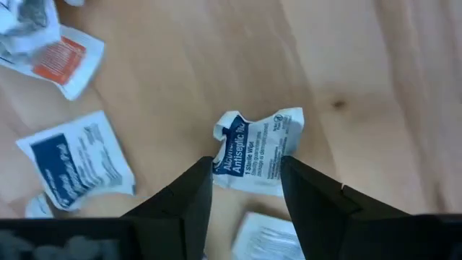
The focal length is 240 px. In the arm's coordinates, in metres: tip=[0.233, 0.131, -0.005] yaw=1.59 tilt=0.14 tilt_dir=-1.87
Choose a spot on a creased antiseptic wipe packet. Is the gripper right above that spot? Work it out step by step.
Creased antiseptic wipe packet: pixel (256, 152)
Where the gripper would land: (252, 167)
Offset right in the picture ≈ 0.002 m
Offset up in the picture ≈ 0.009 m
Picture right, in the arm's axes = (cos(yaw), sin(yaw)) = (cos(1.59), sin(1.59)) = (-0.019, 1.000)
Picture up, in the arm's axes = (-sin(yaw), cos(yaw)) = (-1.000, -0.019)
Move = offset right × picture right + offset up × picture up = 0.002 × (-0.019, 1.000) + 0.009 × (-1.000, -0.019) = (-0.009, 0.002) m
Target = tip + move = (0.233, 0.131) + (-0.009, 0.002) = (0.224, 0.133) m
Length of the move = √((-0.009)² + 0.002²) = 0.009 m
Lined up (within 0.02 m)? 0.009 < 0.02, so yes
